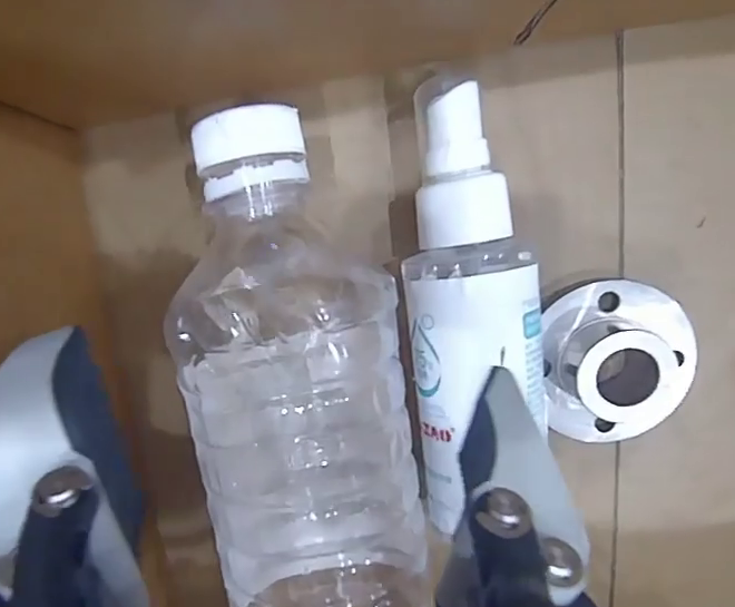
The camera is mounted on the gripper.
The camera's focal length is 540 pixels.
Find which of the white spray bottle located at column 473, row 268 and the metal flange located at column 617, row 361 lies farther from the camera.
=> metal flange
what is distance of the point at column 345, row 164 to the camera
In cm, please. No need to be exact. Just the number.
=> 18
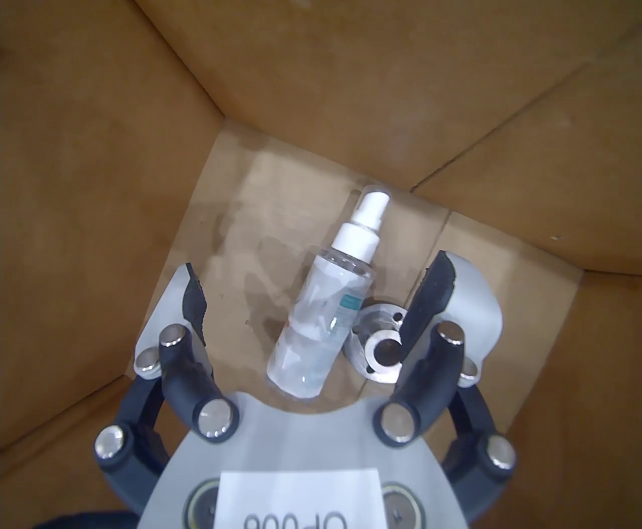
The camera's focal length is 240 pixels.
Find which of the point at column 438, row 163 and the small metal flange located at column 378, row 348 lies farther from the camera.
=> small metal flange located at column 378, row 348
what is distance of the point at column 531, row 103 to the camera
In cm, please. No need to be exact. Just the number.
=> 6
